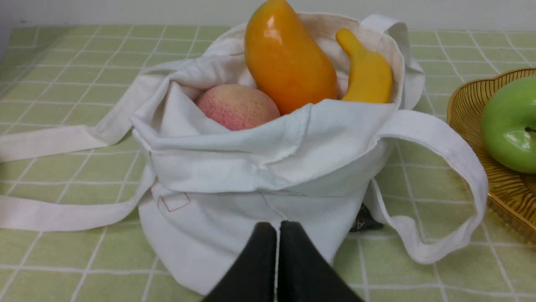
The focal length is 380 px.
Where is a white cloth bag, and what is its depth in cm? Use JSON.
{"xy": [289, 170], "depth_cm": 21.7}
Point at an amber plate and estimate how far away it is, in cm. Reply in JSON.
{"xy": [512, 186], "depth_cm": 31.4}
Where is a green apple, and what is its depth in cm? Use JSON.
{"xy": [508, 114], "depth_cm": 29.7}
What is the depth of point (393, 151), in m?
0.354
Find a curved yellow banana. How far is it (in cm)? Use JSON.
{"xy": [371, 74], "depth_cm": 27.3}
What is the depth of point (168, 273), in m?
0.258
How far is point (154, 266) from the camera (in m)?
0.262
